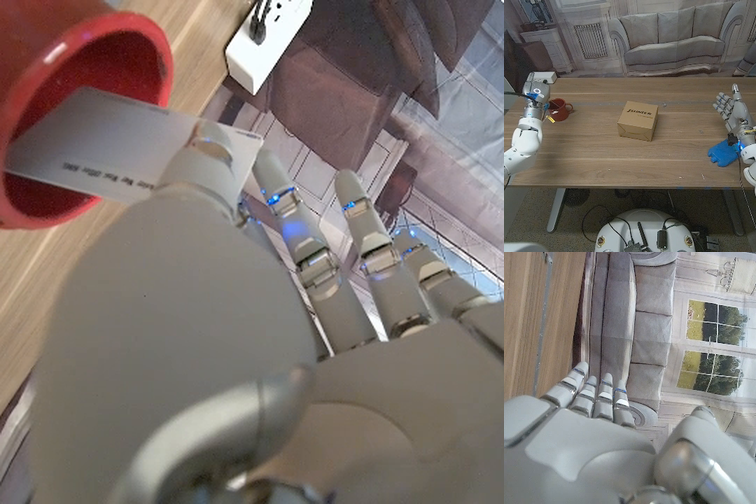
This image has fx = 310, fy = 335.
From the viewpoint of this photo, the spot at pixel (12, 238) is 281 mm away.
The distance from the camera to the spot at pixel (446, 185) is 464 mm.
Along the camera's viewing axis, the spot at pixel (324, 180) is 481 mm out.
The depth of the spot at pixel (25, 376) is 531 mm.
From the viewpoint of this photo, the white power strip near (273, 34) is 410 mm away.
Along the camera's viewing axis, the spot at pixel (491, 143) is 453 mm out.
The distance separating the white power strip near (273, 34) and the spot at pixel (324, 180) is roughly 189 mm.
